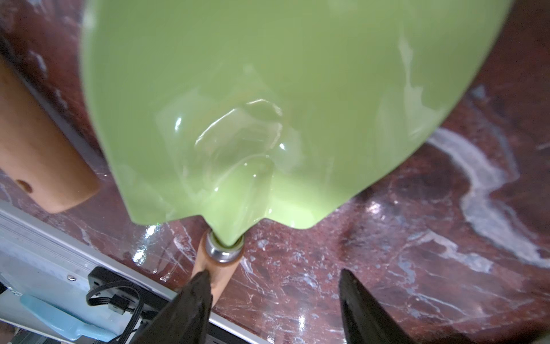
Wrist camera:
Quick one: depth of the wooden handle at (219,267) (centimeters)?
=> It's 9.5 centimeters away.
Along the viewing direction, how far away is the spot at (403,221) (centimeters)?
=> I'd say 7.8 centimeters.
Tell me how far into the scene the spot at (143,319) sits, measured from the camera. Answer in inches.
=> 8.1 inches or so.
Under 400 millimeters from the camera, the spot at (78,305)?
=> Yes
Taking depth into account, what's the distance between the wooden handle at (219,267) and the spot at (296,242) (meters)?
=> ~0.041 meters
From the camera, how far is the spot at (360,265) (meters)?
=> Its depth is about 0.100 meters.
